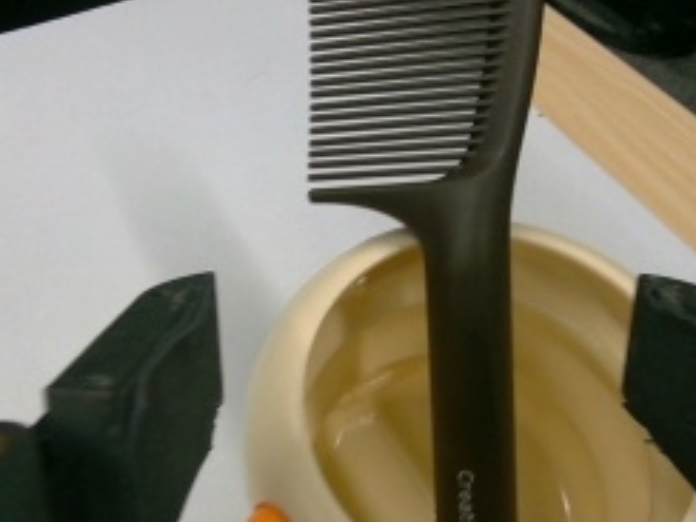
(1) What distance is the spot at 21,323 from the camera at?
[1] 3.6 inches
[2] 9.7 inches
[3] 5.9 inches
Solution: 2
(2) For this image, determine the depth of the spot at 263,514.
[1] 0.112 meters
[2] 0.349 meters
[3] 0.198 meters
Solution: 1
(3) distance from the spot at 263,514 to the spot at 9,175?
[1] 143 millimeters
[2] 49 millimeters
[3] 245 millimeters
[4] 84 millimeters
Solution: 3
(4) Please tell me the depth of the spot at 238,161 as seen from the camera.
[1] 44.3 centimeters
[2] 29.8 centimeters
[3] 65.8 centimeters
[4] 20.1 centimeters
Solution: 2
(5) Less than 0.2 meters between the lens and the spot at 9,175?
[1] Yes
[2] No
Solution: 2
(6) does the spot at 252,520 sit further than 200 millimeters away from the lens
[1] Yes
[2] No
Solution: 2
